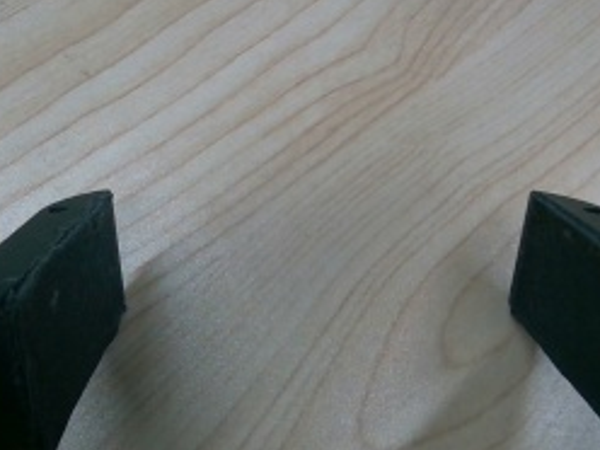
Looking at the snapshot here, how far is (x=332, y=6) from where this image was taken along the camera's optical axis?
0.139m

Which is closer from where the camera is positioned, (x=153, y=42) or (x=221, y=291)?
(x=221, y=291)

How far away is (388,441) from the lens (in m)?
0.092

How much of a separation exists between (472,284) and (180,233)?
0.198 ft

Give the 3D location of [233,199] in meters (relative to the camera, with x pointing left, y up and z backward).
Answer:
(0.014, 0.005, -0.113)

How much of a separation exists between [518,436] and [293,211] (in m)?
0.060

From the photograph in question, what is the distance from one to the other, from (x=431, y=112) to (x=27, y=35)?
102mm

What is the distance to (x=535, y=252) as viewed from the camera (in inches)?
3.53

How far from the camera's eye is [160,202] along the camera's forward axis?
112 millimetres

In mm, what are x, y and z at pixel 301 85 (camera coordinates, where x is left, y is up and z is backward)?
(0, 33, -127)

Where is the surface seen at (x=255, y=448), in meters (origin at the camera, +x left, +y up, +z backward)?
(0.008, -0.039, -0.091)

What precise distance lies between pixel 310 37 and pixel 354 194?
4.6cm

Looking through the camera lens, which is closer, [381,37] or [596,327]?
[596,327]

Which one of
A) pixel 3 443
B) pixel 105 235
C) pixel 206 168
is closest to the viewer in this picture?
pixel 3 443

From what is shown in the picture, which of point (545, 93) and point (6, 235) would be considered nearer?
point (6, 235)

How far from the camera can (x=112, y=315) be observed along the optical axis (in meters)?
0.092

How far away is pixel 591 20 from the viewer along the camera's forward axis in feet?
0.459

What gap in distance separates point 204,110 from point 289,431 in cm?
7.3

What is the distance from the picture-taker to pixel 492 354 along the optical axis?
0.326 ft

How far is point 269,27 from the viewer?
0.442 feet

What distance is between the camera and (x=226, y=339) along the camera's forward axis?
99mm

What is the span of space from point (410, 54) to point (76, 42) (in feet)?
0.273

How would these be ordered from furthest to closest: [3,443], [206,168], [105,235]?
[206,168]
[105,235]
[3,443]
